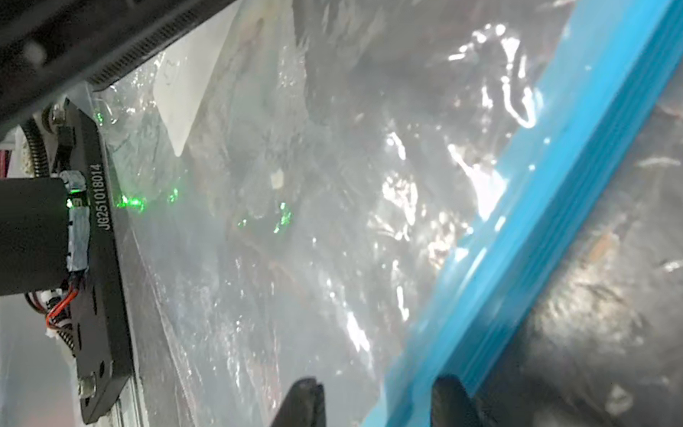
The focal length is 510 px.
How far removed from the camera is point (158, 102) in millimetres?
245

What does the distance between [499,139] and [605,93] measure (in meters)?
0.02

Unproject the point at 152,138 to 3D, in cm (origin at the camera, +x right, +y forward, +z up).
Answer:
(-8.9, 25.0, 3.5)

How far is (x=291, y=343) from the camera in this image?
0.16m

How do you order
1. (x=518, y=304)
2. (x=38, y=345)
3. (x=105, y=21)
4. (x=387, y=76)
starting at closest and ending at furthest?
(x=105, y=21) → (x=518, y=304) → (x=387, y=76) → (x=38, y=345)

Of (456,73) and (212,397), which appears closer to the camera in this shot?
(456,73)

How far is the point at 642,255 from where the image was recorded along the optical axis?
7.6 centimetres

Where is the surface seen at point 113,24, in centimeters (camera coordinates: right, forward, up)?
(-3.1, 7.0, 2.4)

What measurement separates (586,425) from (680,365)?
0.74 inches

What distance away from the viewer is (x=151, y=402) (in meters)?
0.25

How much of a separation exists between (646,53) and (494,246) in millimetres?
41

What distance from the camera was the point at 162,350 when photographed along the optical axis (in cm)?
24.2

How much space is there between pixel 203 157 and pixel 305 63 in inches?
2.92

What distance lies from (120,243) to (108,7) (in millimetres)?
241

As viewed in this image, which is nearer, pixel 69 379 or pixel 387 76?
pixel 387 76

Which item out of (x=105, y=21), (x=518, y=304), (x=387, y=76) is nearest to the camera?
(x=105, y=21)

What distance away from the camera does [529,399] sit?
0.09 m

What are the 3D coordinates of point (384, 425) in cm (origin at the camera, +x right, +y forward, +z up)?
(1.0, 12.5, -4.3)

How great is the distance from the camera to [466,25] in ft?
0.32

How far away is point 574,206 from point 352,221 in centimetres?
6.0

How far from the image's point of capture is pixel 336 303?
0.455 ft

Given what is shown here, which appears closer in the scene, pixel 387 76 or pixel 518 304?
pixel 518 304

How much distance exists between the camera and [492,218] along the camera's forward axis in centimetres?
9.7
